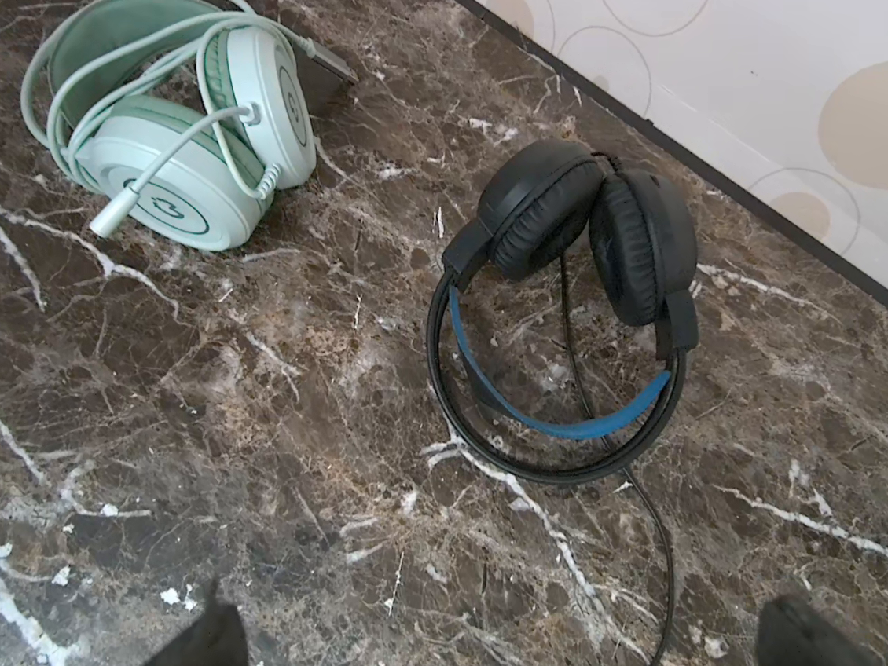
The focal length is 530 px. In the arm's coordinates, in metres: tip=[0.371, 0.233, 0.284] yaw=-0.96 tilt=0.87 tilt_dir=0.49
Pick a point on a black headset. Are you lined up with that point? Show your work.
Black headset: at (569, 301)
Where the gripper would land if it went straight down: (443, 577)
Error right in the image ≈ 0.092 m
Error up in the image ≈ 0.187 m
Image right, in the arm's axes = (cos(yaw), sin(yaw)) = (cos(-0.96), sin(-0.96)) = (0.574, -0.819)
Image up, in the arm's axes = (-sin(yaw), cos(yaw)) = (0.819, 0.574)
Move = error right × image right + error up × image up = 0.092 × (0.574, -0.819) + 0.187 × (0.819, 0.574) = (0.206, 0.032) m
Goal = tip + move = (0.371, 0.233) + (0.206, 0.032) = (0.577, 0.265) m
Length of the move = √(0.206² + 0.032²) = 0.208 m
Lined up (within 0.02 m)? 0.208 ≥ 0.02, so no
